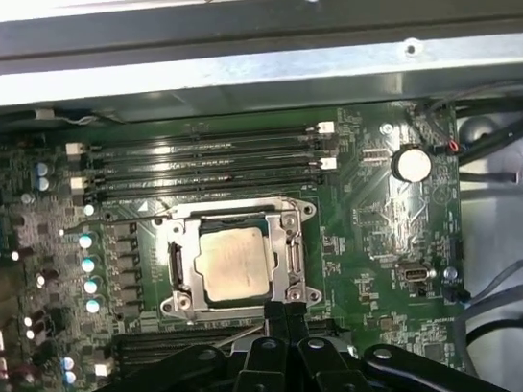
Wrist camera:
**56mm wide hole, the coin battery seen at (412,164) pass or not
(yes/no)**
yes

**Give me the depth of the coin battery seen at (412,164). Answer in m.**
0.231m

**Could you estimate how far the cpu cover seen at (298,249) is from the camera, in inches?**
9.2in

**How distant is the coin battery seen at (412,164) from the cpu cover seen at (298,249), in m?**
0.086m

